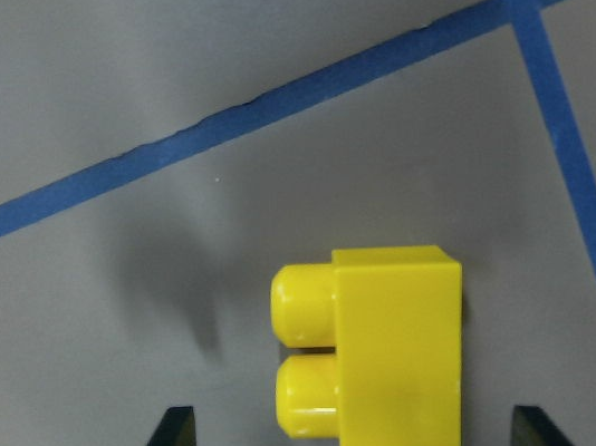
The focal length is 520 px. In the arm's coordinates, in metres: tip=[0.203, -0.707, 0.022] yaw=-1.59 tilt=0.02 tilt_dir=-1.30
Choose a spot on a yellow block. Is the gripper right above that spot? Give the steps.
Yellow block: pixel (378, 304)
Where the gripper would land: (356, 414)
Offset right in the image: about 0.007 m
Offset up in the image: about 0.035 m
Image right, in the arm's axes = (cos(yaw), sin(yaw)) = (cos(-1.59), sin(-1.59)) = (-0.019, -1.000)
Image up, in the arm's axes = (-sin(yaw), cos(yaw)) = (1.000, -0.019)
Move = offset right * image right + offset up * image up = 0.007 * (-0.019, -1.000) + 0.035 * (1.000, -0.019) = (0.035, -0.008) m
Goal = tip + move = (0.203, -0.707) + (0.035, -0.008) = (0.238, -0.715) m
Length of the move = sqrt(0.035^2 + (-0.008)^2) = 0.036 m
Lined up (within 0.02 m)? 0.036 >= 0.02, so no
